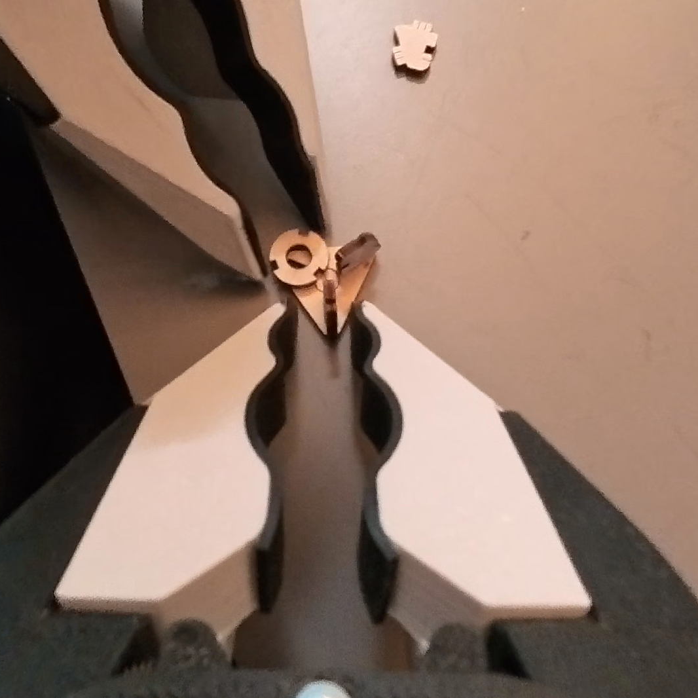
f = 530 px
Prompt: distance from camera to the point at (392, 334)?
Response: 11.6 centimeters

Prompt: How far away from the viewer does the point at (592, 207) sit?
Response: 16.3 centimeters

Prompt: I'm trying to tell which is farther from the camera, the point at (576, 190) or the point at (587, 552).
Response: the point at (576, 190)

